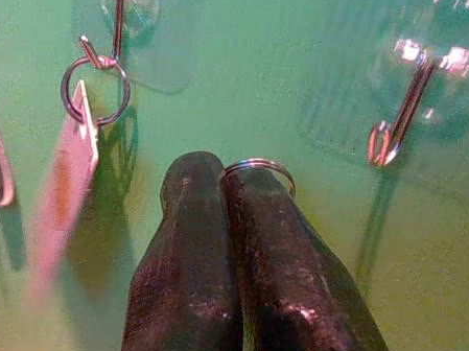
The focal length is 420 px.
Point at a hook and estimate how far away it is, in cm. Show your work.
Location: (381, 155)
Opposite edges: (374, 164), (421, 62)
Span in the image = √((421 - 374)² + (164 - 62)²) = 112 px
Real span ≈ 2.5 cm
Depth = focal length · real span / span in the image = 420 · 2.5 / 112 = 9.4 cm
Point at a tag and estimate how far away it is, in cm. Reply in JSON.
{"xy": [68, 181], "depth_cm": 16.3}
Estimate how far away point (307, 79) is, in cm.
10.6
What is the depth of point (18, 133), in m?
0.191
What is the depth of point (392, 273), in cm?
10.2
